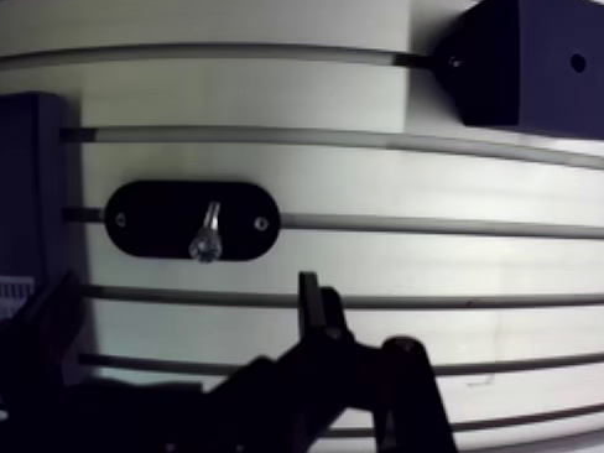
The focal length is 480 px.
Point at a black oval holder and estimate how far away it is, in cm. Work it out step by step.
Pixel: (157, 209)
Edge pixels: (104, 218), (280, 222)
Apparent size = sqrt((280 - 104)^2 + (222 - 218)^2) = 176 px
Physical size ≈ 10.5 cm
Distance = focal length * physical size / apparent size = 480 * 10.5 / 176 = 28.6 cm
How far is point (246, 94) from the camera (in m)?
0.267
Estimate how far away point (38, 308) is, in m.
0.139
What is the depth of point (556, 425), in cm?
31.6
